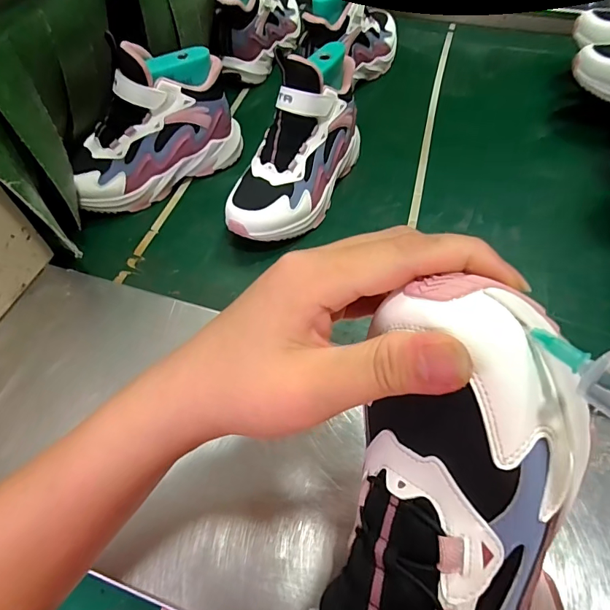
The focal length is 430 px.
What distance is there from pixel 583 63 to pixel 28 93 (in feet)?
2.243

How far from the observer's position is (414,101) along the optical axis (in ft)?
2.285

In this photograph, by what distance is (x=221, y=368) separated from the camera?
0.535ft

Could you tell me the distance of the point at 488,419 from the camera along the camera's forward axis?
142 millimetres

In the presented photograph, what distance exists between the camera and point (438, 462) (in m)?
0.158

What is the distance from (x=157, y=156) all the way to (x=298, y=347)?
46.8 centimetres

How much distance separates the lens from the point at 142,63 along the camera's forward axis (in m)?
0.483

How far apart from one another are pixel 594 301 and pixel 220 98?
507 millimetres

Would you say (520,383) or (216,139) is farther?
(216,139)

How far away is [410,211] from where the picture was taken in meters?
0.555

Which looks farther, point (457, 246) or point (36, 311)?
point (36, 311)

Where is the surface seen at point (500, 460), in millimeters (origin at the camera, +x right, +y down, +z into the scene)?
(66, 52, 144)

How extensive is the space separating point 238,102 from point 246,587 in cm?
67.5

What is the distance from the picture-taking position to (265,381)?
0.156m

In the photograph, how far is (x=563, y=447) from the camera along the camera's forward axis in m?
0.151

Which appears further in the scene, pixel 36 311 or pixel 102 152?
pixel 102 152

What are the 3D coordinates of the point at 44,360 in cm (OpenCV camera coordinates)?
(-25.5, 5.5, 41.9)

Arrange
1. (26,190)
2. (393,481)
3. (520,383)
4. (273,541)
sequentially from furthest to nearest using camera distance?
(26,190) → (273,541) → (393,481) → (520,383)

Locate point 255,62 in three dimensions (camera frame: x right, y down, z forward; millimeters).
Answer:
(-80, -393, 693)

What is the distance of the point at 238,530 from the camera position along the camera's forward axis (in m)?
0.322

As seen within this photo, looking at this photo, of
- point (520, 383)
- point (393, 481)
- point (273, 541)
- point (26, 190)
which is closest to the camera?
point (520, 383)

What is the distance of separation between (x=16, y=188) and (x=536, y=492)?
0.460 metres

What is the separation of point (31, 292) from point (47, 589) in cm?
33.9
